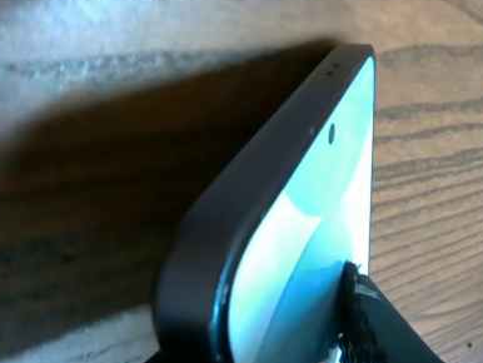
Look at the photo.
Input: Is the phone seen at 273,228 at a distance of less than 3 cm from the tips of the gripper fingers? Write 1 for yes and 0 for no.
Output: 0
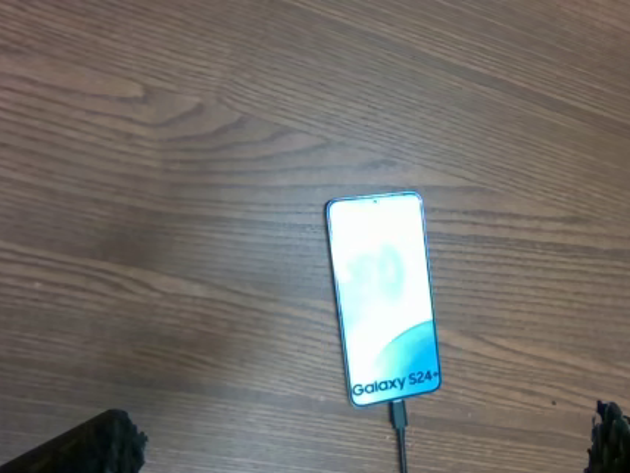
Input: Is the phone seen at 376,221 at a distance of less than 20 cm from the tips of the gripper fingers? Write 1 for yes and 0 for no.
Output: 0
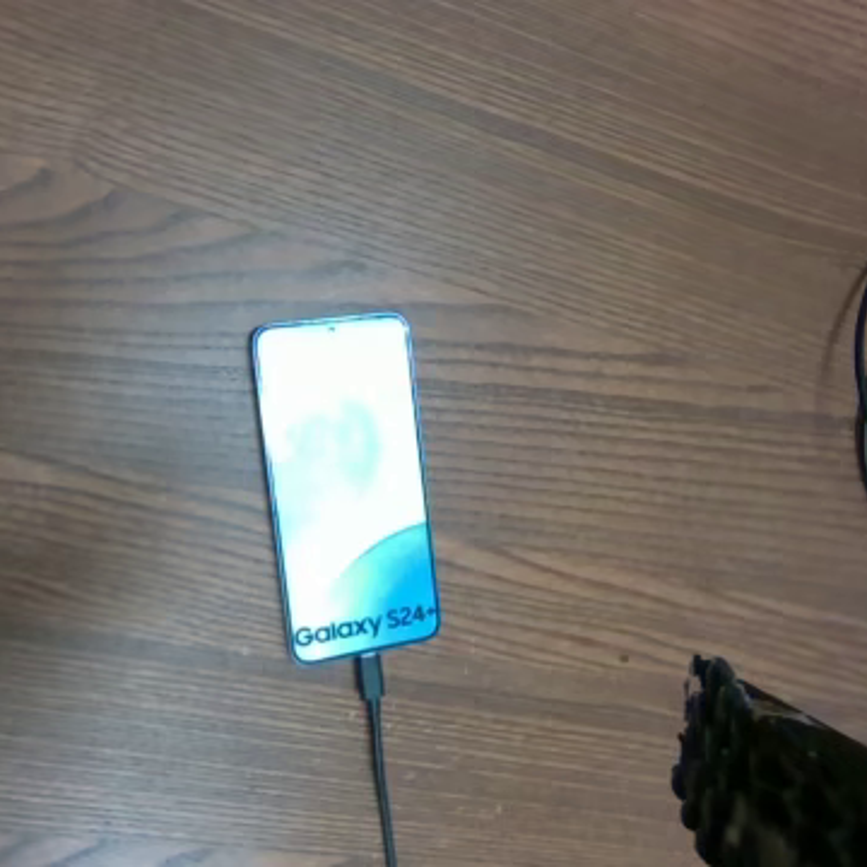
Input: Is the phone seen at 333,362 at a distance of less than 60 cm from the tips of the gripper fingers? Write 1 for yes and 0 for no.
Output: 1
